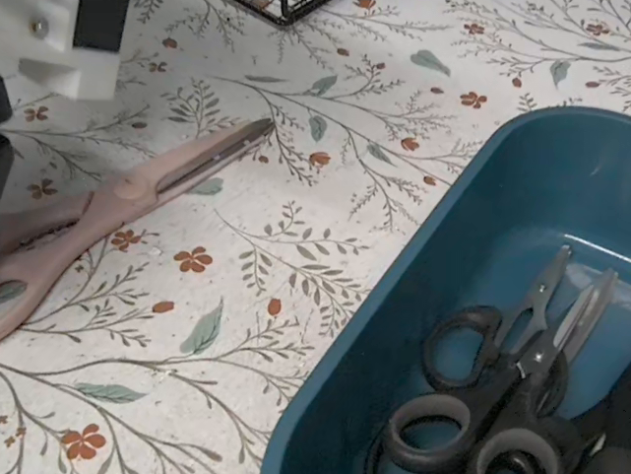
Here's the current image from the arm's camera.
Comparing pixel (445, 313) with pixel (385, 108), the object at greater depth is pixel (385, 108).
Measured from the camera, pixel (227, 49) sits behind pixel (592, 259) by 14.6 centimetres.
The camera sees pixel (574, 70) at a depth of 44.9 centimetres.
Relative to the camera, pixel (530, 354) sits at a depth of 26.0 centimetres.
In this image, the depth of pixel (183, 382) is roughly 28.6 centimetres.
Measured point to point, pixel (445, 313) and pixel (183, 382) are 11.5 centimetres apart.
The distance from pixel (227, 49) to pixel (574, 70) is 23.2 centimetres.
